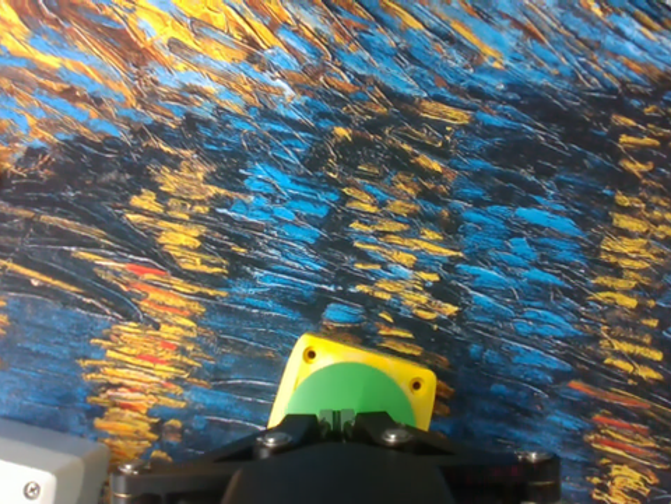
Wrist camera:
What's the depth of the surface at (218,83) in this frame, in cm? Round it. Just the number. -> 39
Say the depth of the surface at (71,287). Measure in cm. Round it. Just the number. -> 37
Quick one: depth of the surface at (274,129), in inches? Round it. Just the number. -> 15
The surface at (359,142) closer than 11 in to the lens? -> No.
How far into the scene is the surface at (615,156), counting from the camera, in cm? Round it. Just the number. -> 38
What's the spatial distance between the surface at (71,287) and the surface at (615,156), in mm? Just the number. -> 332
